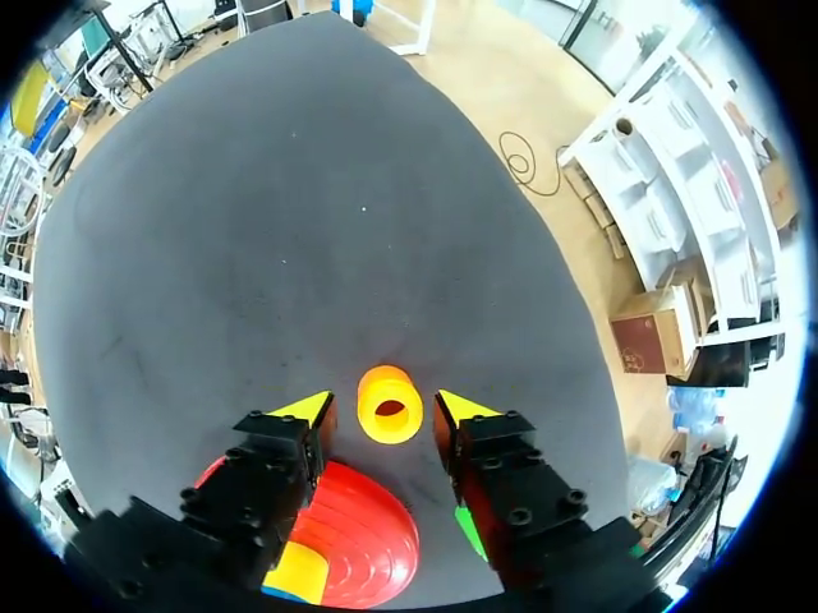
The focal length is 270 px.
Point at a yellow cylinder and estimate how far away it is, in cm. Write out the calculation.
Pixel: (390, 408)
Edges: (358, 404), (421, 404)
Apparent size = 421 − 358 = 63 px
Actual size ≈ 2.9 cm
Depth = focal length × actual size / apparent size = 270 × 2.9 / 63 = 12.4 cm
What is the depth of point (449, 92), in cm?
110.7
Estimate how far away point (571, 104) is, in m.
1.191
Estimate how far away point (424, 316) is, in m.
0.159
